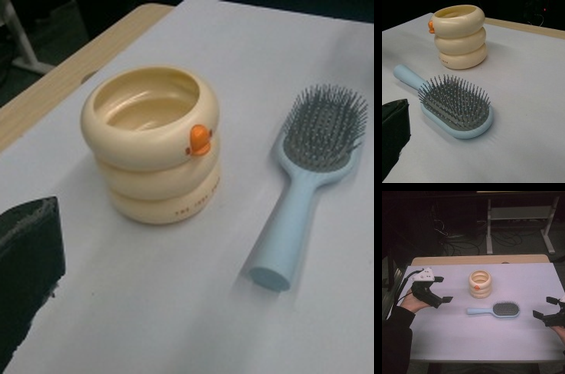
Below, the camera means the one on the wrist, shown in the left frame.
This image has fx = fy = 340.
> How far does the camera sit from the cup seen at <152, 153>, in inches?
8.9 in
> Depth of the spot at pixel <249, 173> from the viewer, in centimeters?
32.2 cm
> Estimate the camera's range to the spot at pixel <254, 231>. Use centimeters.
28.2 cm
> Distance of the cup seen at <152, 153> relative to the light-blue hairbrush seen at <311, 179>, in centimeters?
14.3 cm
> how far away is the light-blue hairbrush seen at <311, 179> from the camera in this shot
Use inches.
11.3 in
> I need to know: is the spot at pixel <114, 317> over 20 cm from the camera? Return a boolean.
true
